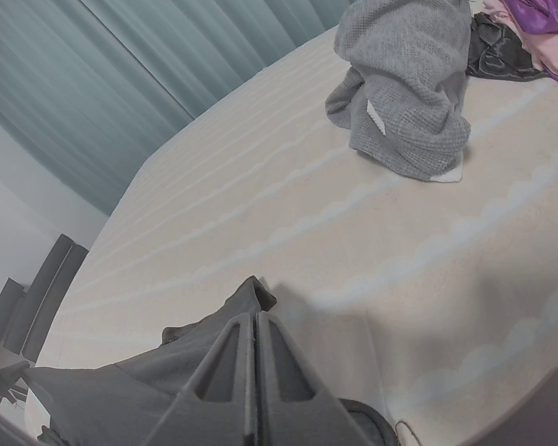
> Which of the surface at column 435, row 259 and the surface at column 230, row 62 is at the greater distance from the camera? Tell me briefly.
The surface at column 230, row 62 is deeper.
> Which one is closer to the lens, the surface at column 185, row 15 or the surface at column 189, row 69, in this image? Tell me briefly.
The surface at column 185, row 15 is nearer.
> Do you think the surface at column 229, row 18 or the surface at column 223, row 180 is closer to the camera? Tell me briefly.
The surface at column 223, row 180, I think.
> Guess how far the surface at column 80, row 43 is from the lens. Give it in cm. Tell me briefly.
Roughly 76.1 cm from the viewpoint.
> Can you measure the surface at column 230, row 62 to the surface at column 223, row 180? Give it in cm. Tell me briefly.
Roughly 111.1 cm.
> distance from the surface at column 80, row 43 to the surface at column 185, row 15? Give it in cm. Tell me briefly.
~75.4 cm
